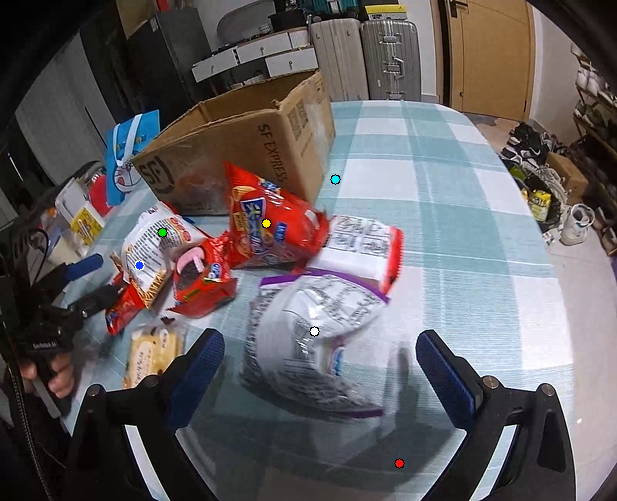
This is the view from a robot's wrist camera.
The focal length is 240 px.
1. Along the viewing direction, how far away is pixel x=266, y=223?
16.0 cm
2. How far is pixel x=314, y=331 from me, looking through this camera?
11.8 cm
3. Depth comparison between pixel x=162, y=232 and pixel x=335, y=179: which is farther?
pixel x=335, y=179
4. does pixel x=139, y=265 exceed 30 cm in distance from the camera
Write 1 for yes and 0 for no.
0
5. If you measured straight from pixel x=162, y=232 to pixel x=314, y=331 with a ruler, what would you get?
17.6 cm
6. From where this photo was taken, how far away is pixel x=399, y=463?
10.2 cm
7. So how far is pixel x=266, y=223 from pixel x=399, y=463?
18.3 cm
